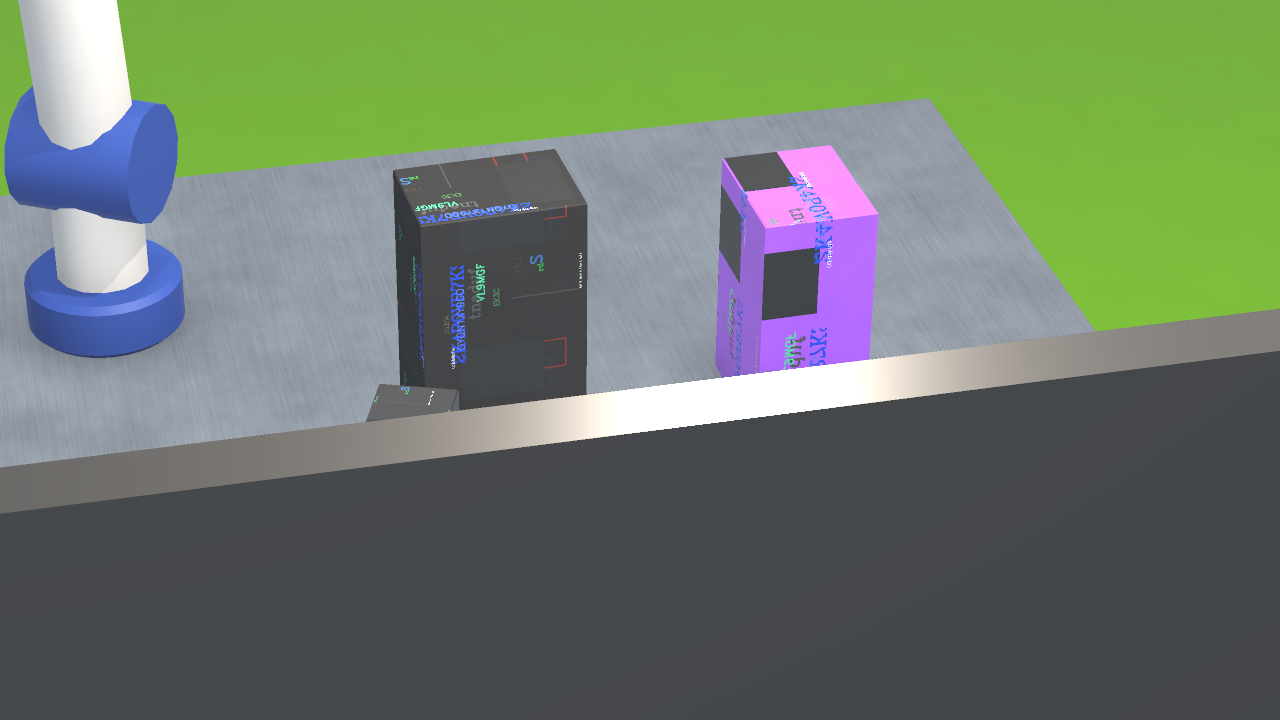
closest to cam between the box at (793, 263) and the surface at (1180, 365)?
=> the surface at (1180, 365)
closest to cam between the surface at (1165, 47) and the surface at (522, 319)?
=> the surface at (522, 319)
closest to cam between the surface at (495, 301) and the surface at (626, 22)?
=> the surface at (495, 301)
How far into the scene is the surface at (121, 187), counting from the camera?
=> 1.72 metres
